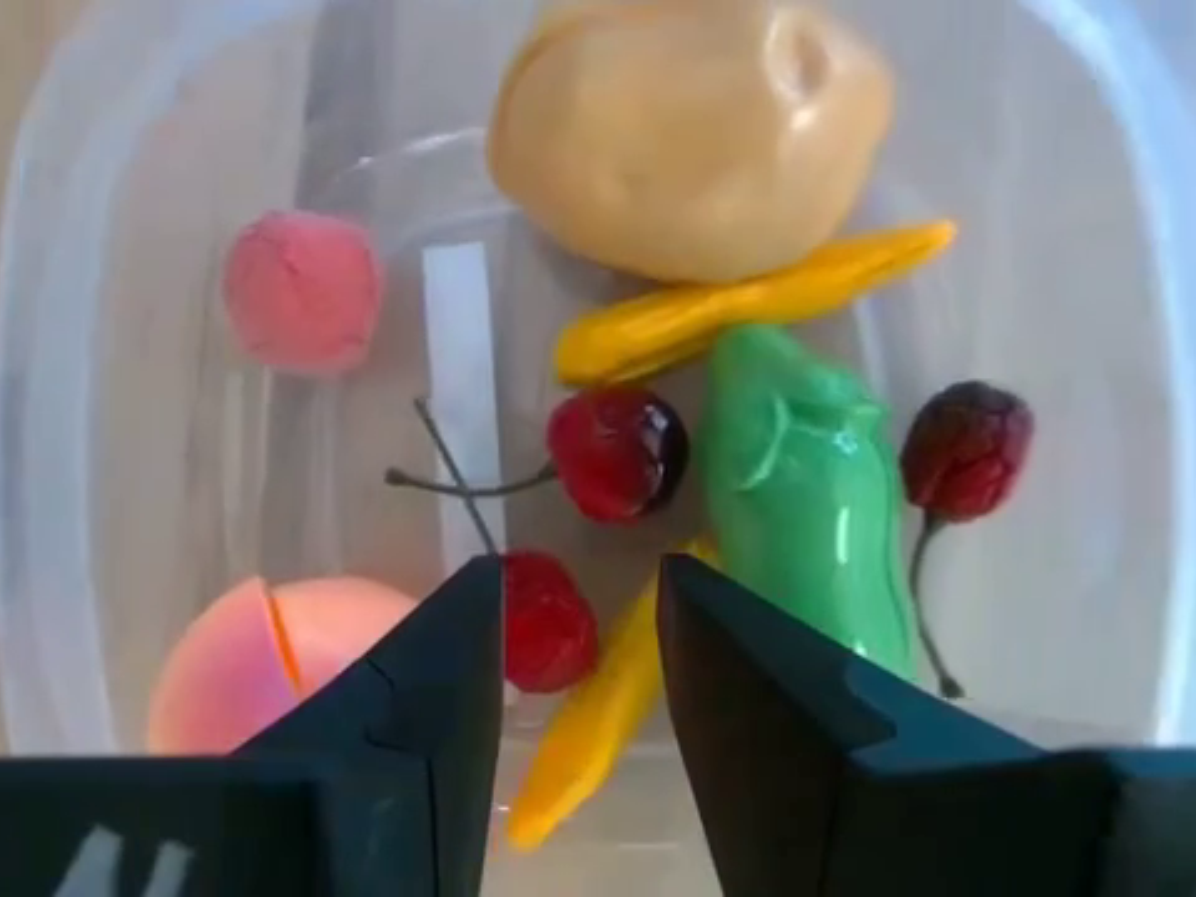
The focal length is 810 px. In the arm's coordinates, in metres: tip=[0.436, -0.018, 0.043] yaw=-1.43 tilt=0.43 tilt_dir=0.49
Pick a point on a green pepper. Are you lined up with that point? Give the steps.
Green pepper: at (803, 509)
Spot straight below the gripper: (601, 557)
Gap right in the image ≈ 0.032 m
Gap up in the image ≈ 0.011 m
Image right, in the arm's axes = (cos(yaw), sin(yaw)) = (cos(-1.43), sin(-1.43)) = (0.140, -0.990)
Image up, in the arm's axes = (-sin(yaw), cos(yaw)) = (0.990, 0.140)
Move = gap right × image right + gap up × image up = 0.032 × (0.140, -0.990) + 0.011 × (0.990, 0.140) = (0.015, -0.030) m
New position = tip + move = (0.436, -0.018) + (0.015, -0.030) = (0.451, -0.048) m
Distance to move = √(0.015² + (-0.030)²) = 0.034 m
Lined up (within 0.02 m)? 0.034 ≥ 0.02, so no
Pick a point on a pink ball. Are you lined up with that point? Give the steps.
Pink ball: at (302, 287)
Spot straight below the gripper: (601, 557)
Gap right in the image ≈ -0.049 m
Gap up in the image ≈ 0.047 m
Image right, in the arm's axes = (cos(yaw), sin(yaw)) = (cos(-1.43), sin(-1.43)) = (0.140, -0.990)
Image up, in the arm's axes = (-sin(yaw), cos(yaw)) = (0.990, 0.140)
Move = gap right × image right + gap up × image up = -0.049 × (0.140, -0.990) + 0.047 × (0.990, 0.140) = (0.040, 0.055) m
New position = tip + move = (0.436, -0.018) + (0.040, 0.055) = (0.476, 0.037) m
Distance to move = √(0.040² + 0.055²) = 0.068 m
Lined up (within 0.02 m)? 0.068 ≥ 0.02, so no
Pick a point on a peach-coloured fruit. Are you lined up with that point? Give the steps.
Peach-coloured fruit: at (270, 659)
Spot straight below the gripper: (601, 557)
Gap right in the image ≈ -0.050 m
Gap up in the image ≈ -0.013 m
Image right, in the arm's axes = (cos(yaw), sin(yaw)) = (cos(-1.43), sin(-1.43)) = (0.140, -0.990)
Image up, in the arm's axes = (-sin(yaw), cos(yaw)) = (0.990, 0.140)
Move = gap right × image right + gap up × image up = -0.050 × (0.140, -0.990) + (-0.013) × (0.990, 0.140) = (-0.020, 0.048) m
New position = tip + move = (0.436, -0.018) + (-0.020, 0.048) = (0.416, 0.030) m
Distance to move = √((-0.020)² + 0.048²) = 0.052 m
Lined up (within 0.02 m)? 0.052 ≥ 0.02, so no
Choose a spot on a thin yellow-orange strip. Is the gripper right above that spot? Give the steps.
Thin yellow-orange strip: at (748, 307)
Spot straight below the gripper: (601, 557)
Gap right in the image ≈ 0.026 m
Gap up in the image ≈ 0.044 m
Image right, in the arm's axes = (cos(yaw), sin(yaw)) = (cos(-1.43), sin(-1.43)) = (0.140, -0.990)
Image up, in the arm's axes = (-sin(yaw), cos(yaw)) = (0.990, 0.140)
Move = gap right × image right + gap up × image up = 0.026 × (0.140, -0.990) + 0.044 × (0.990, 0.140) = (0.047, -0.020) m
New position = tip + move = (0.436, -0.018) + (0.047, -0.020) = (0.483, -0.038) m
Distance to move = √(0.047² + (-0.020)²) = 0.051 m
Lined up (within 0.02 m)? 0.051 ≥ 0.02, so no
